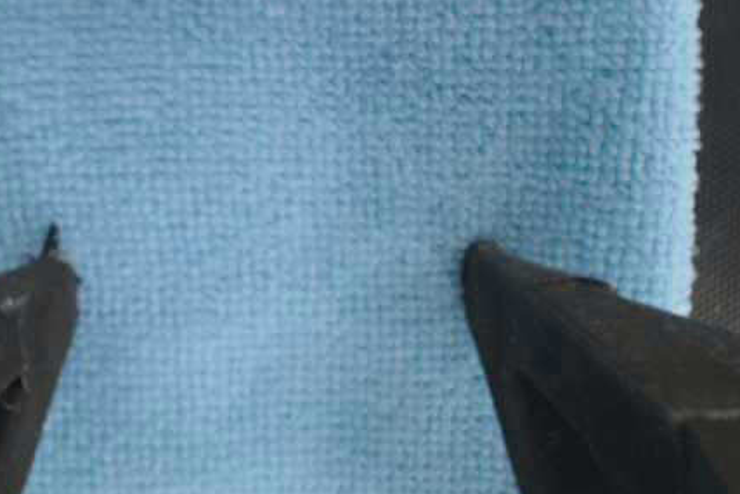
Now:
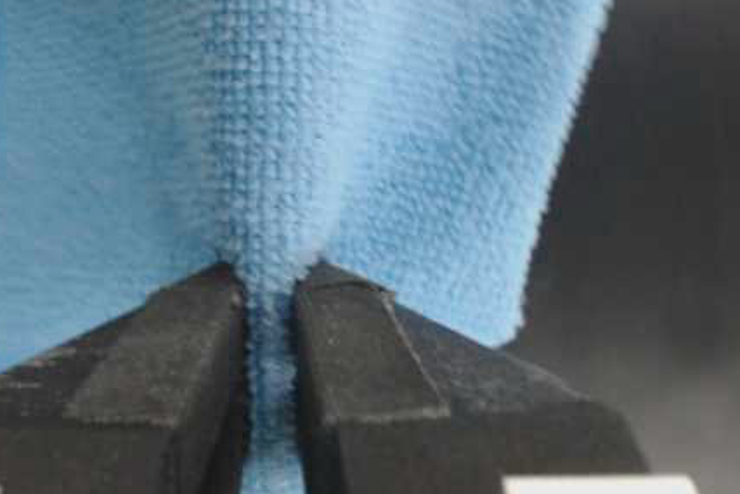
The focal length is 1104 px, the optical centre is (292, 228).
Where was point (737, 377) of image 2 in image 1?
out of view
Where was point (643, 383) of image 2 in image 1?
out of view
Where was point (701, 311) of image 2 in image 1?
out of view
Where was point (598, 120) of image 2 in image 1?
out of view
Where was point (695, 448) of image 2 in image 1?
out of view
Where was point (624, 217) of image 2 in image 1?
out of view
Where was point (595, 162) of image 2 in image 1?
out of view
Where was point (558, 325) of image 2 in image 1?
out of view
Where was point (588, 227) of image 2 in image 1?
out of view
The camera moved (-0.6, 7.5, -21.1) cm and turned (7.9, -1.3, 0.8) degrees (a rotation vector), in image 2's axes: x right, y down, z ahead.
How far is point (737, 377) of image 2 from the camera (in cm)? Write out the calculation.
In image 1: out of view, so can't triangulate
Depth by eye ≈ 33.8 cm
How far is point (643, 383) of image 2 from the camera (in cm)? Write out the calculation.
In image 1: out of view, so can't triangulate
Depth by eye ≈ 34.0 cm
